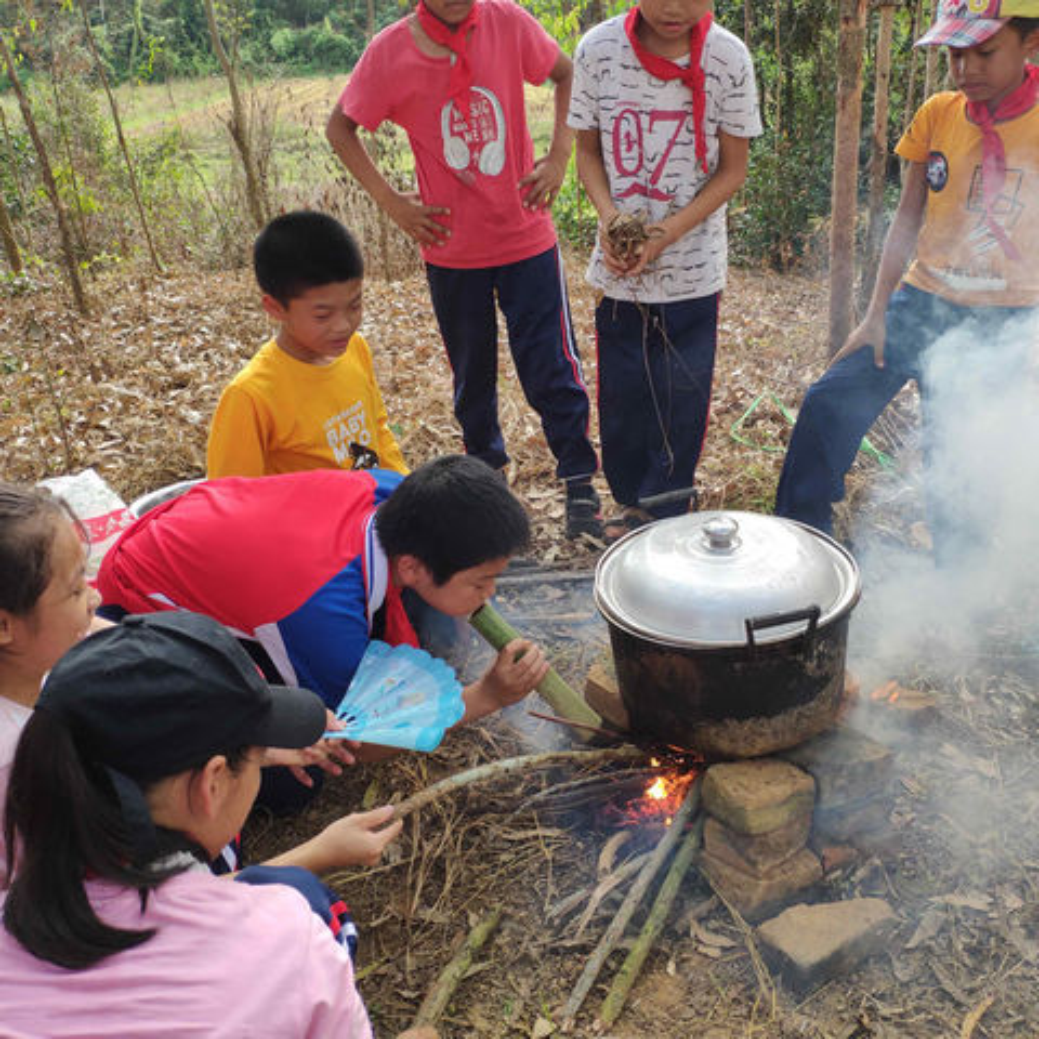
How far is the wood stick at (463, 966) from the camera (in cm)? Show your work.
Opposite edges: (495, 908), (422, 1026)
Real span ≈ 38.7 cm
Span in pixels = √((495 - 422)² + (1026 - 908)²) = 139 px
Focal length ≈ 860 px
Distance = focal length × real span / span in pixels = 860 × 38.7 / 139 = 239.4 cm
